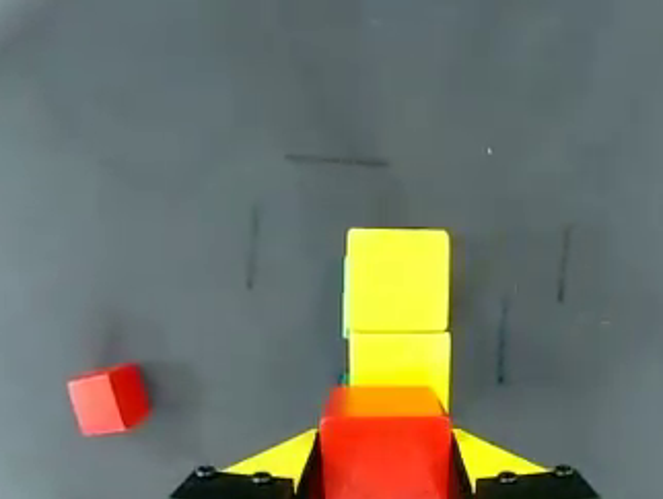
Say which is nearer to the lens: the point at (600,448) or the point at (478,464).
point at (478,464)
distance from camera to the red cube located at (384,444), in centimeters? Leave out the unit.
9.4
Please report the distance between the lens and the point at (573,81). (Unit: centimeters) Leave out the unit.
21.0
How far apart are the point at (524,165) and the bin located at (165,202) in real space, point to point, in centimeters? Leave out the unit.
Bin not found.
